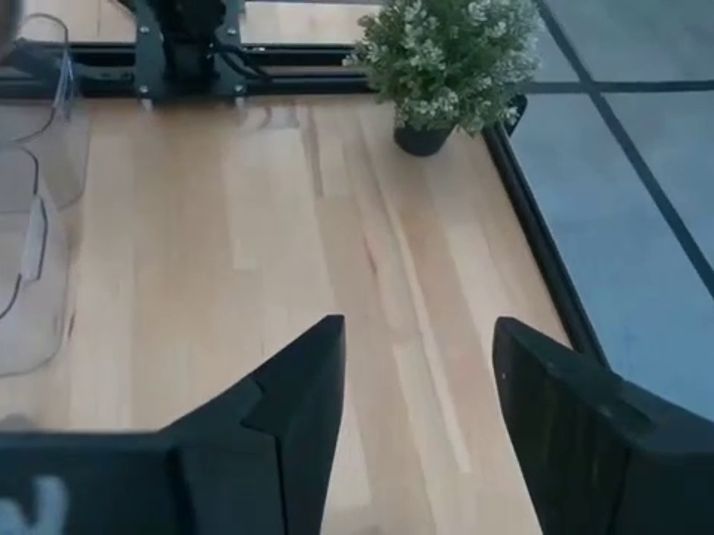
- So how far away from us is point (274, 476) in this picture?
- 0.061 metres
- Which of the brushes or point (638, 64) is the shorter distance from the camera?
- Not in this picture
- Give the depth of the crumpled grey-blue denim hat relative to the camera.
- Not in view
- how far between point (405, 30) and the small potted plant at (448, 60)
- 0.049 metres
